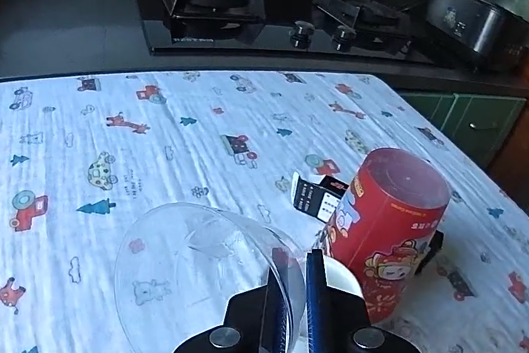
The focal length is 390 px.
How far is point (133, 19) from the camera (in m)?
0.654
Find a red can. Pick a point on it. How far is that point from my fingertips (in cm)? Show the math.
Where the fingertips would meet: at (296, 263), depth ≈ 13.1 cm
Red can: at (380, 229), depth ≈ 20.8 cm
Forward = object depth - fingertip depth = 20.8 - 13.1 = 7.7 cm
Right of the fingertips ≈ 4.6 cm
Down from the fingertips ≈ 0.2 cm
Straight-line distance = √(forward² + right² + down²) = √(7.7² + 4.6² + 0.2²) = 9.0 cm
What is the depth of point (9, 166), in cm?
28.5
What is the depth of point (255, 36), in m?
0.720
